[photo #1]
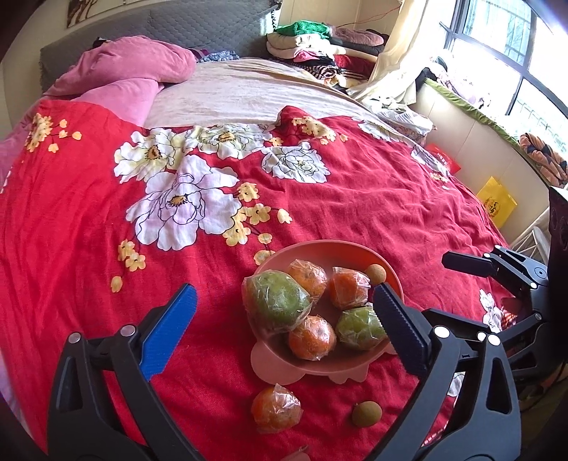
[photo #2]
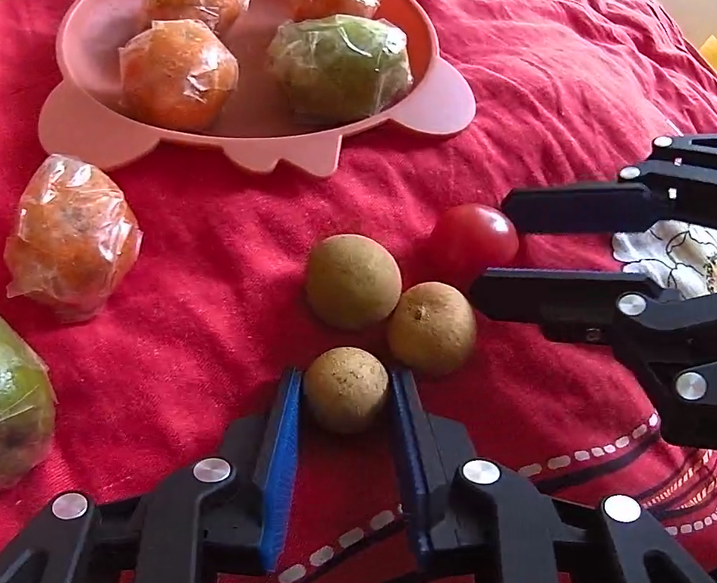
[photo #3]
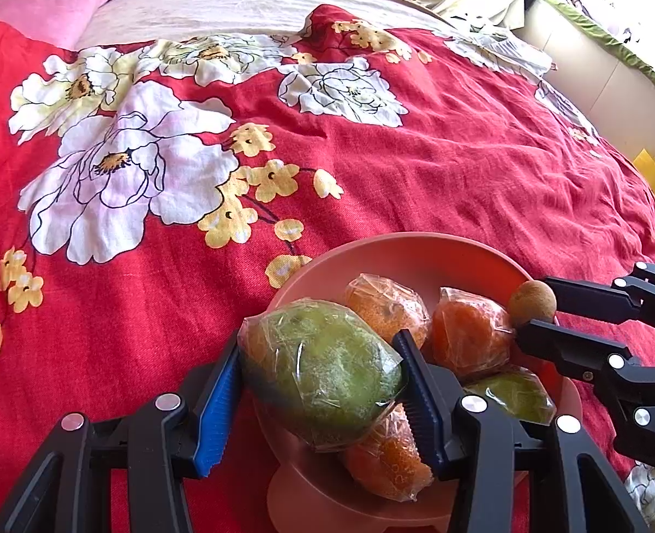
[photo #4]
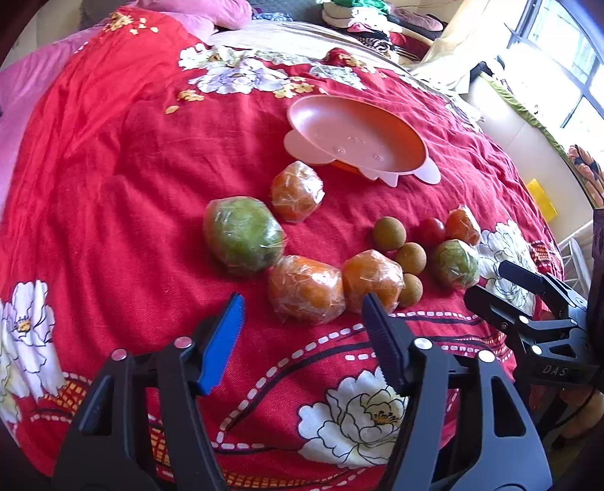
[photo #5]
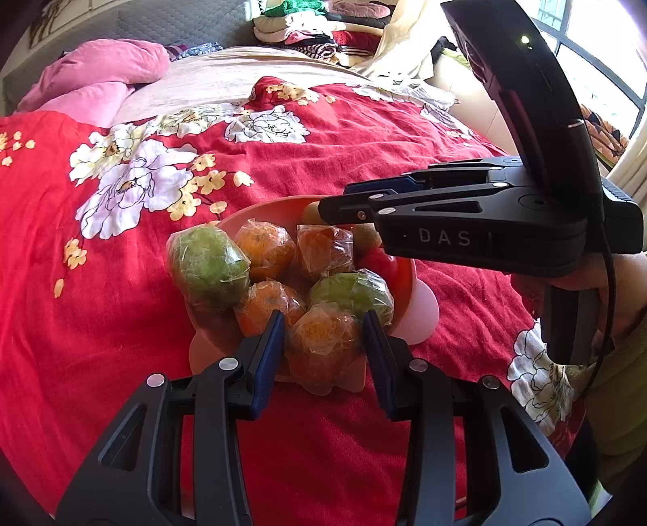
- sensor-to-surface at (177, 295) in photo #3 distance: 5.6 inches.
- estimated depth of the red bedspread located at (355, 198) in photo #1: 11.5 inches.
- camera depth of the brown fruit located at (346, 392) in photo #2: 4.3 inches.
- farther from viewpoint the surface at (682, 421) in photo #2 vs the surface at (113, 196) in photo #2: The surface at (113, 196) in photo #2.
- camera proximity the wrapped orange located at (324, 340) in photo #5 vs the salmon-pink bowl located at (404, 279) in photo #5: The wrapped orange.
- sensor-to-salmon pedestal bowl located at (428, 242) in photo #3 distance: 6.4 inches.
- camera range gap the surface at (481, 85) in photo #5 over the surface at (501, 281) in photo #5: 36.5 inches.
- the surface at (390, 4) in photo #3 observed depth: 22.5 inches.
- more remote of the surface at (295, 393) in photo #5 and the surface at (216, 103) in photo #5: The surface at (216, 103) in photo #5.
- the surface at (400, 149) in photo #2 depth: 6.2 inches.
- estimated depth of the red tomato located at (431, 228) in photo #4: 7.1 inches.
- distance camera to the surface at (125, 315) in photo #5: 4.9 inches.
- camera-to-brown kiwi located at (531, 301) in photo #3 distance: 5.3 inches.
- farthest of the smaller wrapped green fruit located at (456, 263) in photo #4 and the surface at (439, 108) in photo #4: The surface at (439, 108) in photo #4.
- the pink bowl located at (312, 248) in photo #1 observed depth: 8.9 inches.
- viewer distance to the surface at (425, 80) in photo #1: 47.9 inches.
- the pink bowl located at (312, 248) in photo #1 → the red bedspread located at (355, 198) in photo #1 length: 4.4 inches.
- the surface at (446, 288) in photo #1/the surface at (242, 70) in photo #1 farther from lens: The surface at (242, 70) in photo #1.
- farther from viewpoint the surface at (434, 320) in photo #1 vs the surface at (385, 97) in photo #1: The surface at (385, 97) in photo #1.
